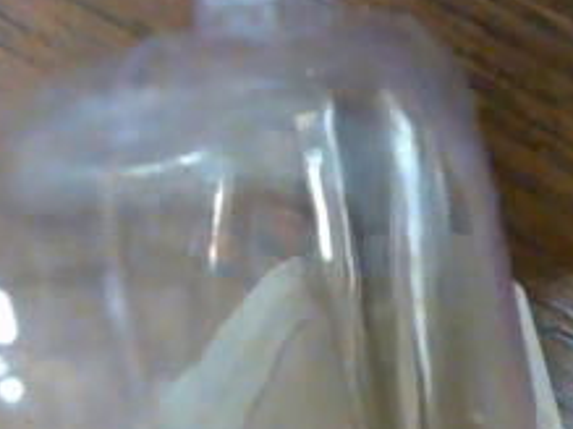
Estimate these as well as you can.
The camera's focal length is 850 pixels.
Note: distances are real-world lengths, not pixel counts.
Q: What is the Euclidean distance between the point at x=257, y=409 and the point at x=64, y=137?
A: 0.04 meters
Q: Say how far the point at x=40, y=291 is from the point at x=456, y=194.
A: 0.05 meters
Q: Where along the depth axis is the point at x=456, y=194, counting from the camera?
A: 0.09 meters
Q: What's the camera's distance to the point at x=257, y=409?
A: 0.10 meters
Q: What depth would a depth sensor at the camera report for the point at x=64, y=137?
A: 0.10 meters
